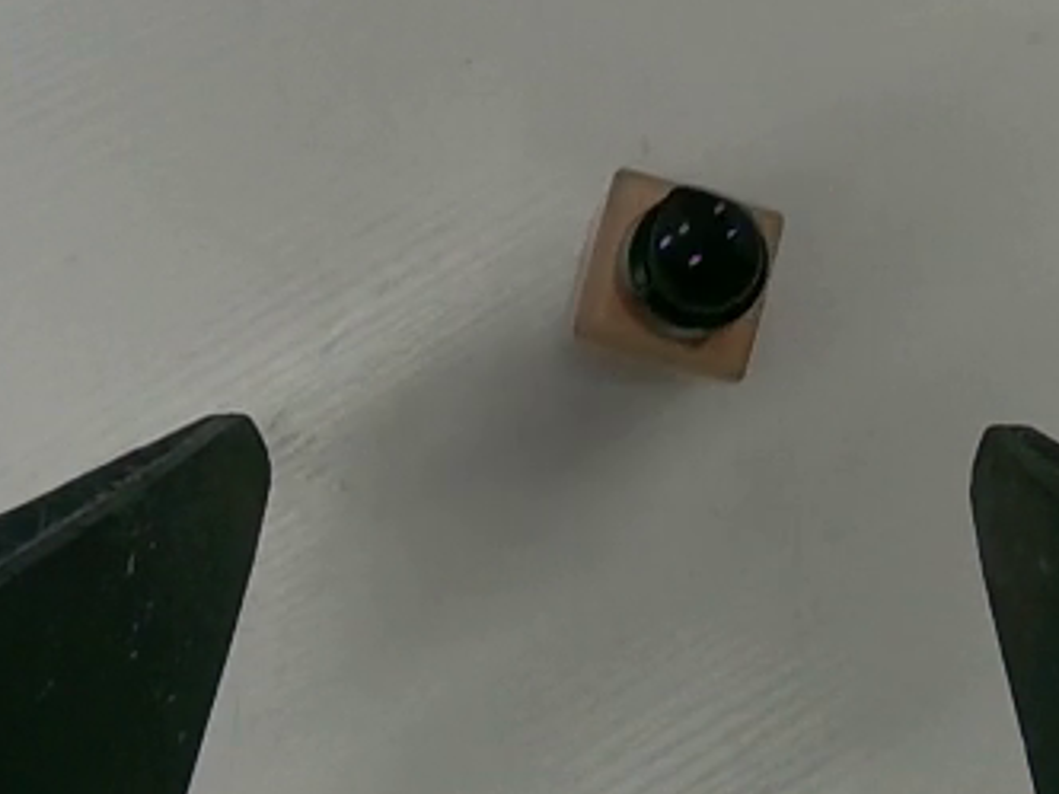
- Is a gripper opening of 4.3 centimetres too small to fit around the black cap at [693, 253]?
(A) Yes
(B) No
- B
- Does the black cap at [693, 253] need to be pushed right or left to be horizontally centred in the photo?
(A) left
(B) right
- A
